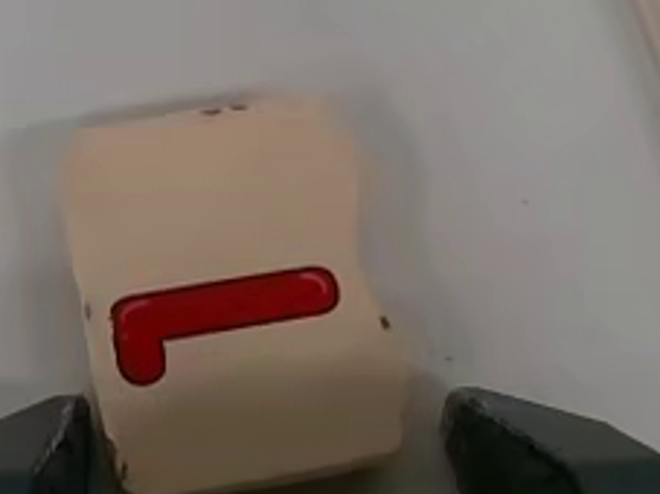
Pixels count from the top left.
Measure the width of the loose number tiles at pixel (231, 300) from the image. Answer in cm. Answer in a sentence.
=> The real width of the loose number tiles at pixel (231, 300) is roughly 2.5 cm.
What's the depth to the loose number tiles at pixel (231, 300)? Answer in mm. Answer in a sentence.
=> The loose number tiles at pixel (231, 300) lies at roughly 103 mm from the camera.
